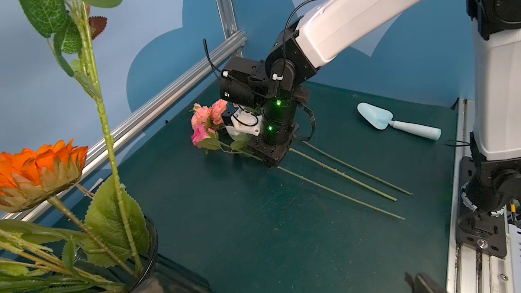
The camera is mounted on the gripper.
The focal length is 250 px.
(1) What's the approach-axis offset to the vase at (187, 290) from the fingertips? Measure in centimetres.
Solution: About 14.9 centimetres along the axis.
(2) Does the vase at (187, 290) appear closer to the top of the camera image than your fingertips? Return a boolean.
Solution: False.
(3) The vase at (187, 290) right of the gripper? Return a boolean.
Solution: False
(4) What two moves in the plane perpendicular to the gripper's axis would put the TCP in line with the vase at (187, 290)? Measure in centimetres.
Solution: Move 13.0 centimetres left and 23.0 centimetres down.
